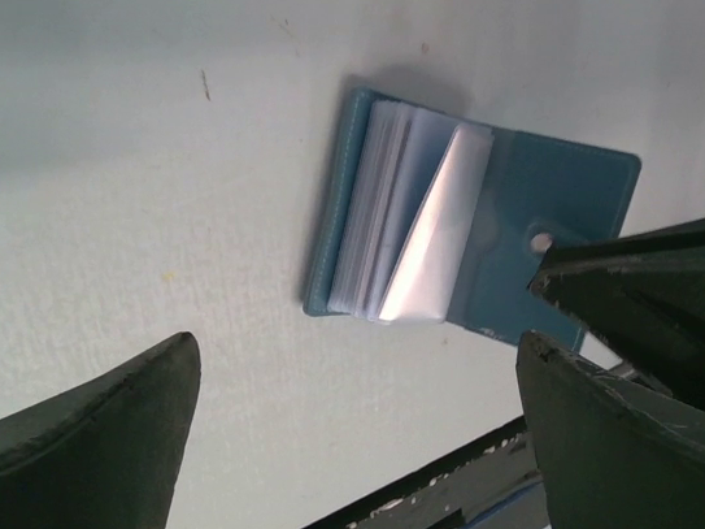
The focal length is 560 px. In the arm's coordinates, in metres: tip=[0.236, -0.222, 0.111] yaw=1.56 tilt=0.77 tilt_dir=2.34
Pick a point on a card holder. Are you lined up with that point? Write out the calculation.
Card holder: at (556, 189)
Going straight down, the gripper lands at: (215, 247)
Offset right in the image ≈ 0.138 m
Offset up in the image ≈ 0.016 m
Image right, in the arm's axes = (cos(yaw), sin(yaw)) = (cos(1.56), sin(1.56)) = (0.011, 1.000)
Image up, in the arm's axes = (-sin(yaw), cos(yaw)) = (-1.000, 0.011)
Move = offset right × image right + offset up × image up = 0.138 × (0.011, 1.000) + 0.016 × (-1.000, 0.011) = (-0.014, 0.138) m
Goal = tip + move = (0.236, -0.222) + (-0.014, 0.138) = (0.222, -0.084) m
Distance to move = √((-0.014)² + 0.138²) = 0.139 m
Lined up (within 0.02 m)? 0.139 ≥ 0.02, so no
